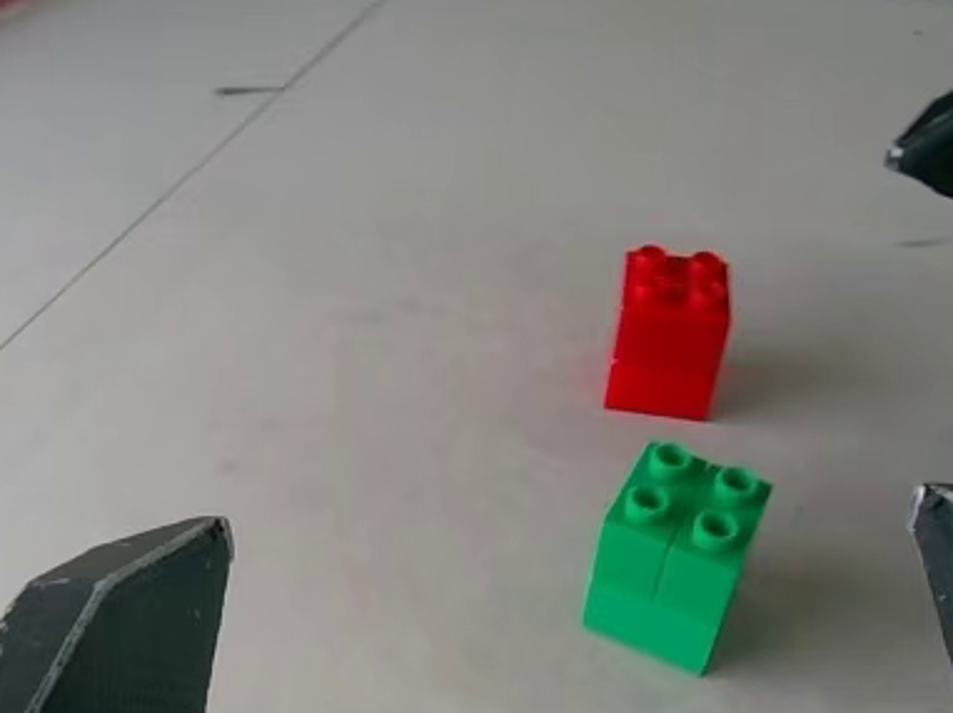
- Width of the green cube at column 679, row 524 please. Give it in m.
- About 0.031 meters, judging by the image.
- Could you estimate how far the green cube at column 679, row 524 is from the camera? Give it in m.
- Depth: 0.215 meters.
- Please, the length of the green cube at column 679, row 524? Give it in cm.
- It comes to about 4.7 centimeters.
